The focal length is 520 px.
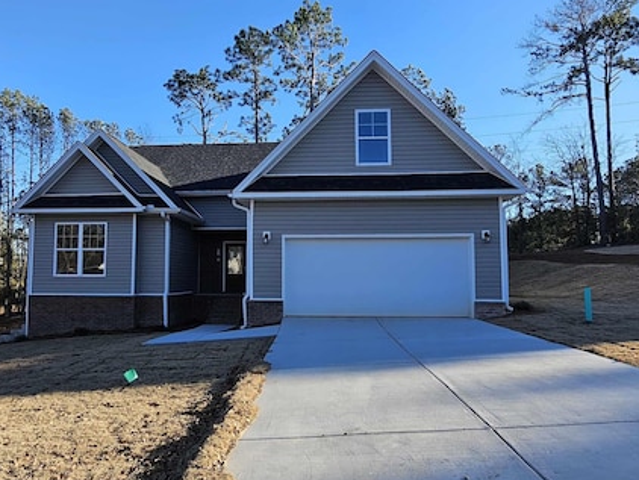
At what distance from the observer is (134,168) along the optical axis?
51.8 ft

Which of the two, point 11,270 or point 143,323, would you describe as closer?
point 143,323

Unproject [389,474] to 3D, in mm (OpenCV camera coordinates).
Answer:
(456, 1541, 3473)

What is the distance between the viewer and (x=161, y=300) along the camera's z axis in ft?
49.4

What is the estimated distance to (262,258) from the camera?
13.0 meters

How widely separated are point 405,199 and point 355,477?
32.7 ft

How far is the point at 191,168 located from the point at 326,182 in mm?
7804

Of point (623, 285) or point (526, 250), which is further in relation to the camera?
point (526, 250)

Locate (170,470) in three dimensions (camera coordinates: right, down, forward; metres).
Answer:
(-1.03, 1.58, 3.55)

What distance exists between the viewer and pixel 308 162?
13551mm

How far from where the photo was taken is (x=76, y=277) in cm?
1481

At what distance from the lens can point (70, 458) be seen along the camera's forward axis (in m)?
3.79

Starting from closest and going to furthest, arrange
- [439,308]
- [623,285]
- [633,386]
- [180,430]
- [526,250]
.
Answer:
[180,430] < [633,386] < [439,308] < [623,285] < [526,250]

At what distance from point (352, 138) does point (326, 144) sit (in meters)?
0.68

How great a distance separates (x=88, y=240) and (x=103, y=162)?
2338mm

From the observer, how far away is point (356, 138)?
13.6m

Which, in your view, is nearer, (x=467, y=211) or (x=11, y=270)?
(x=467, y=211)

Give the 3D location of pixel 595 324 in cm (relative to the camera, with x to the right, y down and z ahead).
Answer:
(538, 166, 1058)

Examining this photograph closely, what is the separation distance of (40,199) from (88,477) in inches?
534

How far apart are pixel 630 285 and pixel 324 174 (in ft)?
43.5

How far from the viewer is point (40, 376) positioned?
7396 millimetres

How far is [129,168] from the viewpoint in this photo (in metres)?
16.0

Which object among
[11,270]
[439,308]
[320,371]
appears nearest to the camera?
[320,371]
